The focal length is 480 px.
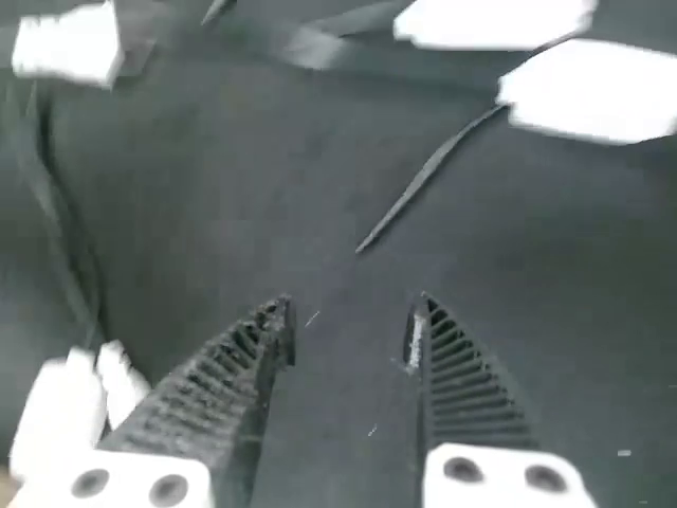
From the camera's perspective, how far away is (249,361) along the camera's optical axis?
0.105m

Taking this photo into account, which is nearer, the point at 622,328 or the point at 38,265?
the point at 622,328

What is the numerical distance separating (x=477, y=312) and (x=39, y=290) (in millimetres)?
201

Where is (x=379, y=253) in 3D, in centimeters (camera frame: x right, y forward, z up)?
(2.0, 20.9, -0.2)

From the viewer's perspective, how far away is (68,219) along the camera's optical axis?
0.729ft

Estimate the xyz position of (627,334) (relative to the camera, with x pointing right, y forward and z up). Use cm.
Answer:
(12.3, 20.2, -3.6)

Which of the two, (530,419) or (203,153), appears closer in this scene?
(530,419)

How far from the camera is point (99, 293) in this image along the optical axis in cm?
22.3

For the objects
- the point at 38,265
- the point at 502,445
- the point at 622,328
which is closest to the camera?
the point at 502,445

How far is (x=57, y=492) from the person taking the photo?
0.232 feet

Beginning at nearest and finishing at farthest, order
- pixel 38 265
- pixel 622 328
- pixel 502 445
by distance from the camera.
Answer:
pixel 502 445
pixel 622 328
pixel 38 265

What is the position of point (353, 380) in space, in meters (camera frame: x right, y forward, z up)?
(0.009, 0.215, -0.059)

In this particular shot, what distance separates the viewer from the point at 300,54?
0.678 ft

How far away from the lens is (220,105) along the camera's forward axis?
0.694 ft

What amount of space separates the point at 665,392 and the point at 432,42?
17.6 centimetres

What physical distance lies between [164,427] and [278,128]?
0.150 meters

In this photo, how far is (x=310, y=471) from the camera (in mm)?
220

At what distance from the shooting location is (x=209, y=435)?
3.32 inches

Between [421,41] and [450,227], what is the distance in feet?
0.256

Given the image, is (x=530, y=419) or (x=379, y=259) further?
(x=379, y=259)

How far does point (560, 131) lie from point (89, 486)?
19.8 centimetres

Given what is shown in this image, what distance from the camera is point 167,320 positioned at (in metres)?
0.221

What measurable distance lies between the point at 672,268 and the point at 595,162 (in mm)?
54
